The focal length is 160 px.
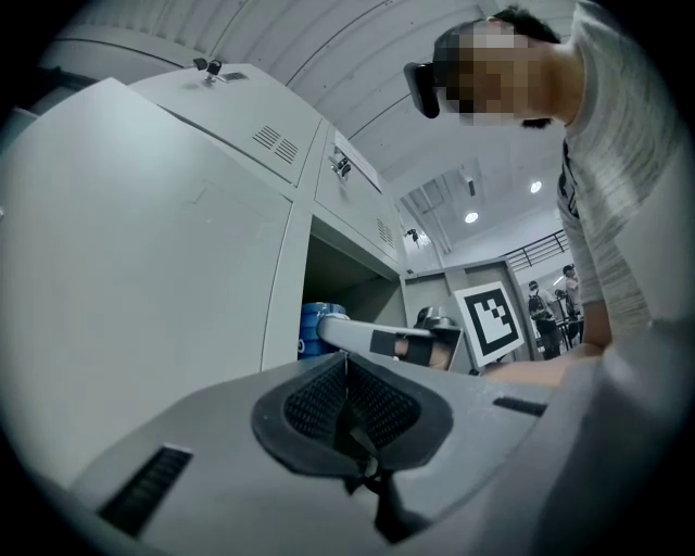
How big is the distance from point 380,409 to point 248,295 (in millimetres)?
115

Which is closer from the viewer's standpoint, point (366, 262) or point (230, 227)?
point (230, 227)

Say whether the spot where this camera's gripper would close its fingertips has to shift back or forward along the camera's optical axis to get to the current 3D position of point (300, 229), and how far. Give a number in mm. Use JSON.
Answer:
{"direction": "forward", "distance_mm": 68}

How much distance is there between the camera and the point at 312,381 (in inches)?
2.79

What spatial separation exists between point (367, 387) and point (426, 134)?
2.04 metres

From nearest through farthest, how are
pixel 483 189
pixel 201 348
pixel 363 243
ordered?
pixel 201 348
pixel 363 243
pixel 483 189

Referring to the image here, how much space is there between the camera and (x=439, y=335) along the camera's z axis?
0.12 metres

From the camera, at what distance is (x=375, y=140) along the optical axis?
1361mm

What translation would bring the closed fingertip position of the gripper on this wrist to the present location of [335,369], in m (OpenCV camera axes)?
(-0.016, 0.004, -0.019)

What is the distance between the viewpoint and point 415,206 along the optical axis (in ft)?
15.70

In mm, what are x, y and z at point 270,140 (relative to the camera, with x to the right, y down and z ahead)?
(-113, -199, 186)

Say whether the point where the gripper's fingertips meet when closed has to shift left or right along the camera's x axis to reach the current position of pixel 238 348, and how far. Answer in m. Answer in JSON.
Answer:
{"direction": "left", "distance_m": 0.082}

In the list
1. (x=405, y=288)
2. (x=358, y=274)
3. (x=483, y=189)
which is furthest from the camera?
(x=483, y=189)

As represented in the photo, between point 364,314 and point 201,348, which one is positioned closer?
point 201,348

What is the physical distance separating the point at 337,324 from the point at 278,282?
0.213 feet

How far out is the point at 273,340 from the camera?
11.5 cm

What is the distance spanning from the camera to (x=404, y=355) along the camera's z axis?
0.423ft

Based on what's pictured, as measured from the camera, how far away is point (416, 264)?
0.50m

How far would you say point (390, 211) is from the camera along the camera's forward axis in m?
0.49

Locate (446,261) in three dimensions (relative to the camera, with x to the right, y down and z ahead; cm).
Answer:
(403.6, -59.2, 604.6)

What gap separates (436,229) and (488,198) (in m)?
2.12

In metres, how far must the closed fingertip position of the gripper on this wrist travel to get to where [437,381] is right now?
0.06

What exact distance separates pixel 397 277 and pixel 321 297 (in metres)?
0.28

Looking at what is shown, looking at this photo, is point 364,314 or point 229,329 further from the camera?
point 364,314

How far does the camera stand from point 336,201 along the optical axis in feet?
0.86

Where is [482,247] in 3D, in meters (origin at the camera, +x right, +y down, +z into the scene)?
(5.067, -1.077, 5.072)

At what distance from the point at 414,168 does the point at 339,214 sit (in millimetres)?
1765
